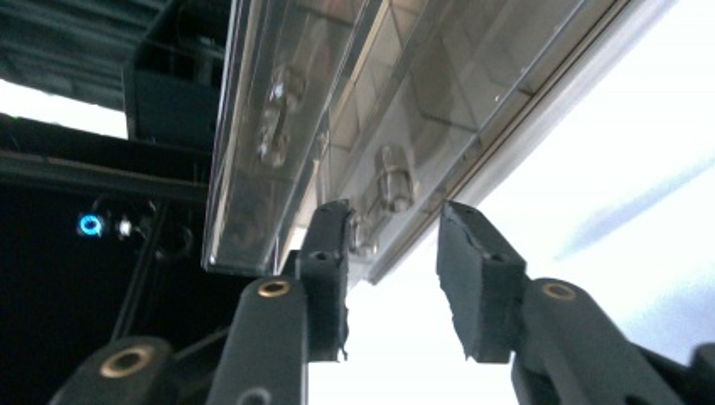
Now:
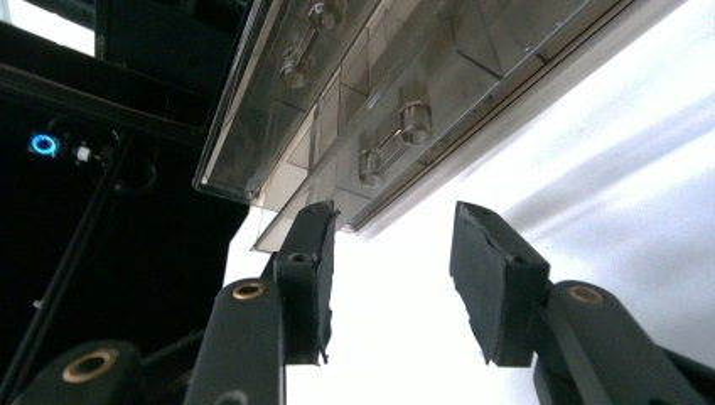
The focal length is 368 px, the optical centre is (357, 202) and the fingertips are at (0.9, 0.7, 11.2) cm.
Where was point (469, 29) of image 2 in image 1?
[435, 86]
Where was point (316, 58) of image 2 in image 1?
[292, 130]
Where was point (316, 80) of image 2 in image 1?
[299, 149]
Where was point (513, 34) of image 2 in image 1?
[489, 73]
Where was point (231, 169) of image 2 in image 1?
[238, 243]
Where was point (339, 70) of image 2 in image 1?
[326, 131]
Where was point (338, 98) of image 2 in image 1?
[328, 160]
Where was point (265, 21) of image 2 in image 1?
[235, 102]
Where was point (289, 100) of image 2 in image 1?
[276, 175]
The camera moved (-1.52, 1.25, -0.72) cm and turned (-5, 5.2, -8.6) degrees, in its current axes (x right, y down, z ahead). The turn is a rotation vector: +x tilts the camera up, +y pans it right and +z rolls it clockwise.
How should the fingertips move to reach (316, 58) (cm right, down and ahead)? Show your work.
In image 1: (292, 130)
Lens distortion: small
Without the rotation = (292, 130) rotated by (5, -5.2, 8.6) degrees = (270, 82)
Parallax in x = 270 - 316 = -46 px
Pixels from centre = 270 - 357 = -87 px
Depth = (focal length * move right - pixels from centre * move ahead) / parallax = (368 * (-1.52) - (-87) * (-0.72)) / (-46) = (-559.36 - 62.64) / (-46) = -622 / (-46) = 13.5 cm
Right of the camera = (x - centre x) * depth / focal length = (316 - 357) * 13.5 / 368 = -1.5 cm
Down from the camera = (y - centre y) * depth / focal length = (58 - 202) * 13.5 / 368 = -5.3 cm
From the fingertips = (right, down, depth) - fingertips = (-1.5, -5.3, 13.5) - (0.9, 0.7, 11.2) = (-2.4, -6.0, 2.3) cm
Between the fingers? no
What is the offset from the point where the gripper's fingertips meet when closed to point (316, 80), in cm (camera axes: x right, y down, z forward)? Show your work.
In image 1: (299, 149)
Lens distortion: small
Without the rotation = (299, 149) rotated by (5, -5.2, 8.6) degrees = (274, 104)
Parallax in x = 274 - 316 = -42 px
Pixels from centre = 274 - 357 = -83 px
Depth = (focal length * move right - pixels from centre * move ahead) / parallax = (368 * (-1.52) - (-83) * (-0.72)) / (-42) = (-559.36 - 59.76) / (-42) = -619.12 / (-42) = 14.7 cm
Right of the camera = (x - centre x) * depth / focal length = (316 - 357) * 14.7 / 368 = -1.6 cm
Down from the camera = (y - centre y) * depth / focal length = (80 - 202) * 14.7 / 368 = -4.9 cm
From the fingertips = (right, down, depth) - fingertips = (-1.6, -4.9, 14.7) - (0.9, 0.7, 11.2) = (-2.5, -5.6, 3.5) cm
Between the fingers? no
